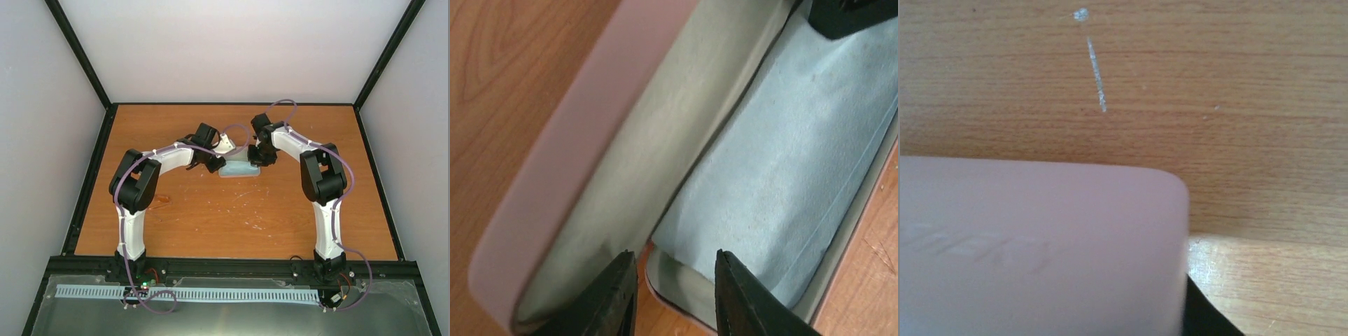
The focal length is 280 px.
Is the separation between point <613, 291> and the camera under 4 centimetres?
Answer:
no
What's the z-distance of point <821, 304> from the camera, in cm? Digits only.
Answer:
11.5
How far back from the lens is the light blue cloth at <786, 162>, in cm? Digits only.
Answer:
11.9
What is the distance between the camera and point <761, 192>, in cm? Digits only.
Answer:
11.8
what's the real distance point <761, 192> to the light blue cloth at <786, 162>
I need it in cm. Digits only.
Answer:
1.7
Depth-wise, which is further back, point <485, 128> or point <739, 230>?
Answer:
point <485, 128>
